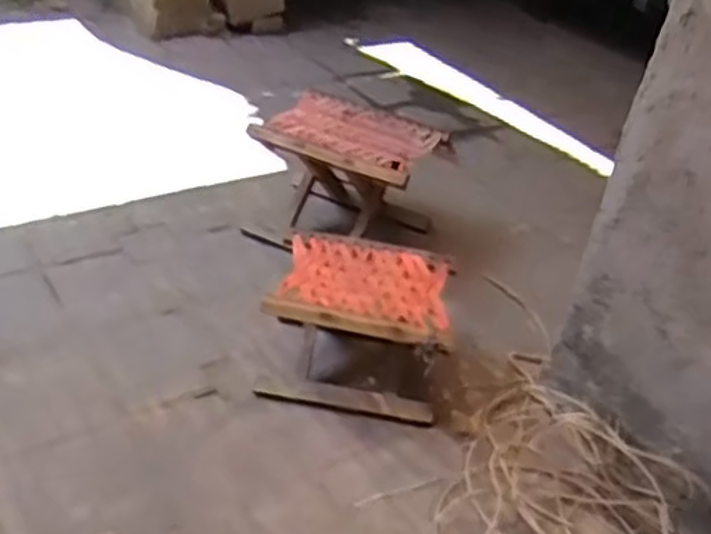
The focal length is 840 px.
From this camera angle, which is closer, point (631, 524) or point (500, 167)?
point (631, 524)

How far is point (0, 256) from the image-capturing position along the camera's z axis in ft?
4.92

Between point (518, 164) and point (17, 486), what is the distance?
154.9cm

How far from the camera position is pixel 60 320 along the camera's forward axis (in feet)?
4.65

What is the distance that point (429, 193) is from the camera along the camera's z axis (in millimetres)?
2169

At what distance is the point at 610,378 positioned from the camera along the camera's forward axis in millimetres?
1317

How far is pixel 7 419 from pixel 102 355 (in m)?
0.20

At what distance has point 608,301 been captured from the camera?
4.137ft

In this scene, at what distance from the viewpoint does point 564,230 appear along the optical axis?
82.69 inches

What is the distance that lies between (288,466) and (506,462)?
31.7 centimetres

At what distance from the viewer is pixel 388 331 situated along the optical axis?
4.008 feet

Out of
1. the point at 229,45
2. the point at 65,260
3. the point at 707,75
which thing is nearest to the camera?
the point at 707,75

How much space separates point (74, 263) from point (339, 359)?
0.52m

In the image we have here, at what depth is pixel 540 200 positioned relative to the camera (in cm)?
217.0

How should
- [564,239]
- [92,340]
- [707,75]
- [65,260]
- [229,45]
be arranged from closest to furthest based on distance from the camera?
[707,75]
[92,340]
[65,260]
[564,239]
[229,45]

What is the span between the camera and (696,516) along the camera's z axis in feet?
3.89

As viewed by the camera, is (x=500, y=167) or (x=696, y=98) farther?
(x=500, y=167)

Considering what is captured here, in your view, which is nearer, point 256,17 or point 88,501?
point 88,501

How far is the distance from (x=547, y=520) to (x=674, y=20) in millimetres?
700

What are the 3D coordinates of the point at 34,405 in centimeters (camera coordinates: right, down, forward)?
(-48.0, 20.6, 124.1)

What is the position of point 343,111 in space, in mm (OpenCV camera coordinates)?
(-24, -313, 1693)

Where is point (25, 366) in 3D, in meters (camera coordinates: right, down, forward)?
(-0.525, 0.158, 1.321)

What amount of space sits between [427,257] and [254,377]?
1.110 ft
